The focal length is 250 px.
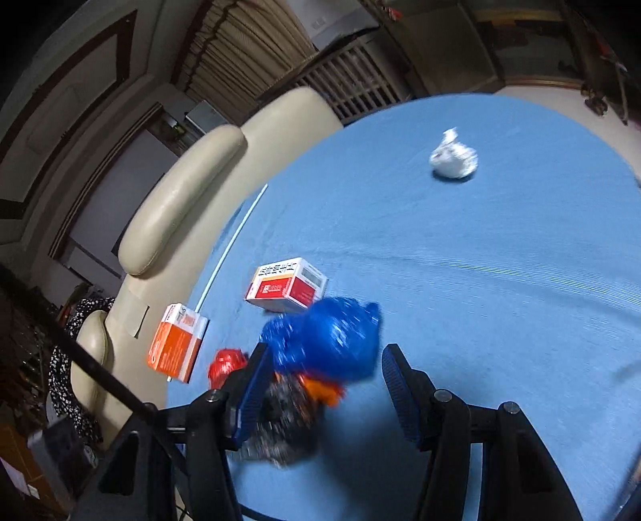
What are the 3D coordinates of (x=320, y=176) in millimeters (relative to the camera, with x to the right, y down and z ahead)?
(-9, -211, 456)

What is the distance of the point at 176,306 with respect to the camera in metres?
0.381

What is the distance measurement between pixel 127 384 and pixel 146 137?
443.9cm

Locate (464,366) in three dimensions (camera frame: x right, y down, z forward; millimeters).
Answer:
(97, 58, 144)

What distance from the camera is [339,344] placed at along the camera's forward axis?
0.519 feet

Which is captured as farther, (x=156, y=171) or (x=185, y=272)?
(x=156, y=171)

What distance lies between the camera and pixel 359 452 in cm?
15.4

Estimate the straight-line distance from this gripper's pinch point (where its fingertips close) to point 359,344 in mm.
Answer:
39

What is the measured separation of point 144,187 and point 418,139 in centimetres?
447.2

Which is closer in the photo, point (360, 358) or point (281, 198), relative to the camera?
point (360, 358)

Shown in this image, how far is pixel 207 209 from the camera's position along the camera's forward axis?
0.618 meters

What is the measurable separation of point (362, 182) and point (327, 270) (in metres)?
0.160

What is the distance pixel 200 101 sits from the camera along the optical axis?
3051mm

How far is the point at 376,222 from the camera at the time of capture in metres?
0.281

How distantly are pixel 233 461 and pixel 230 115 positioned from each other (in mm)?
4550

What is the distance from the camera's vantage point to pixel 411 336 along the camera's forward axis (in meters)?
0.183

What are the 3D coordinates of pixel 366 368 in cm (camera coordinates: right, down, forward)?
(3.1, 6.4, 17.3)

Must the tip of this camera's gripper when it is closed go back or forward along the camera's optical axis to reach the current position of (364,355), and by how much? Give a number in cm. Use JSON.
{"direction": "forward", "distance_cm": 3.6}

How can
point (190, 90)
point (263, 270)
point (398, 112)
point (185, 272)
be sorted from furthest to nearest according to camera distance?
1. point (190, 90)
2. point (185, 272)
3. point (398, 112)
4. point (263, 270)

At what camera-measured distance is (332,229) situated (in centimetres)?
32.8

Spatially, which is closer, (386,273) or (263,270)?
(386,273)

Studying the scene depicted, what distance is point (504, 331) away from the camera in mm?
137

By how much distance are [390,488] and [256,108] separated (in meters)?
4.098

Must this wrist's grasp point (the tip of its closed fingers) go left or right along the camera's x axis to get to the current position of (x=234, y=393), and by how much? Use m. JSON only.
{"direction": "left", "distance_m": 0.034}

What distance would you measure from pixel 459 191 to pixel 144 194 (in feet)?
14.940

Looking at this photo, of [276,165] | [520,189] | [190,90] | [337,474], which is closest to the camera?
[337,474]

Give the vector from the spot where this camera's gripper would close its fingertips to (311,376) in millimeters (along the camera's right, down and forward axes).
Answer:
(-11, 34, 47)
